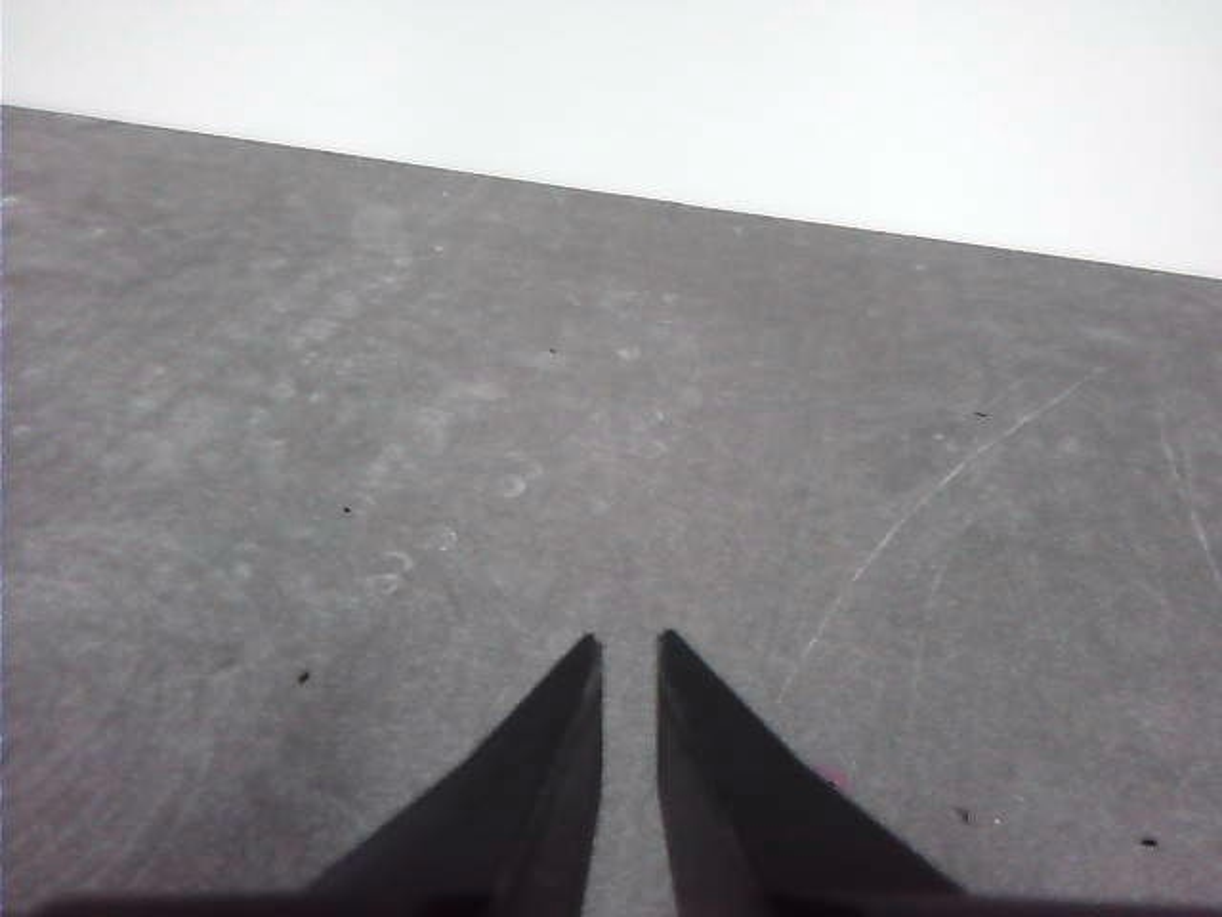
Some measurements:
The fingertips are 11.6 centimetres off the work surface.
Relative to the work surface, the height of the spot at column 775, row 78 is 10.1 centimetres.
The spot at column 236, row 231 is 0.0 centimetres above the work surface.
